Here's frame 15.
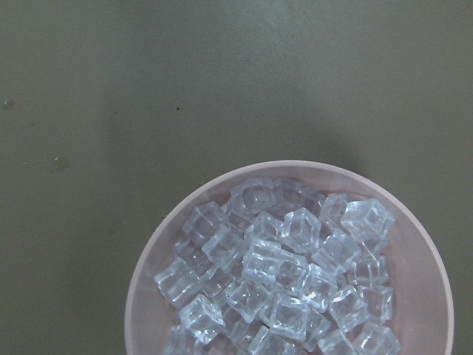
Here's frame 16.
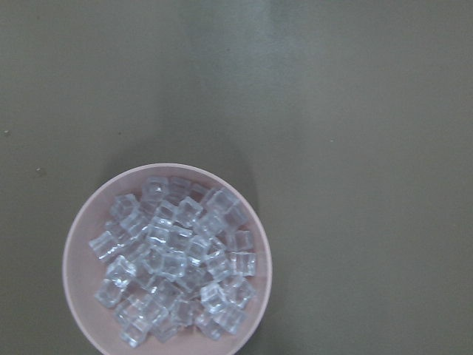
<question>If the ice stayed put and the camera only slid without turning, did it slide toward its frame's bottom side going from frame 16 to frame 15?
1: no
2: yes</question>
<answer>1</answer>
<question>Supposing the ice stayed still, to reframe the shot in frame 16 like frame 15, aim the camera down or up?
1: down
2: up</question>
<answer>2</answer>
